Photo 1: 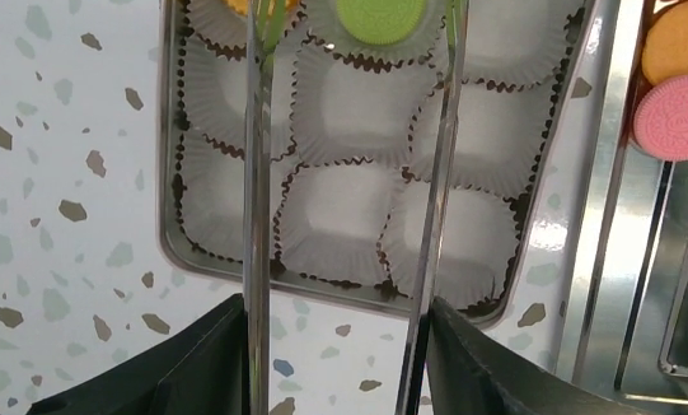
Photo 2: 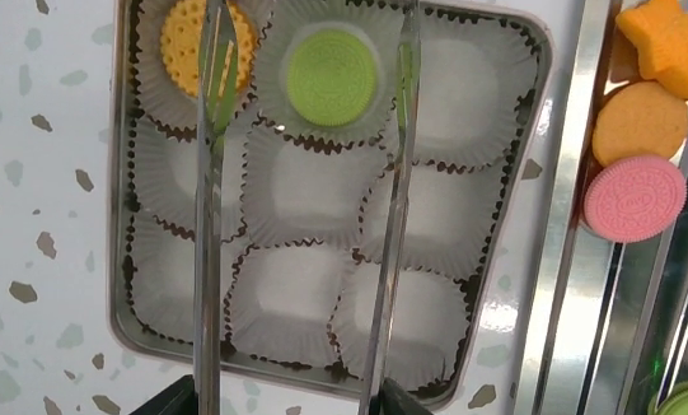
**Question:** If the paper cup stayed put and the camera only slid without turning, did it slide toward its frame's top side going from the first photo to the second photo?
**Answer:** Yes.

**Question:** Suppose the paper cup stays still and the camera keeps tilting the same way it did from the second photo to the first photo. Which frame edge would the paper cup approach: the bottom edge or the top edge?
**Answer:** The top edge.

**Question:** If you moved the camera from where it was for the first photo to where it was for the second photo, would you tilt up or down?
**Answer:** Up.

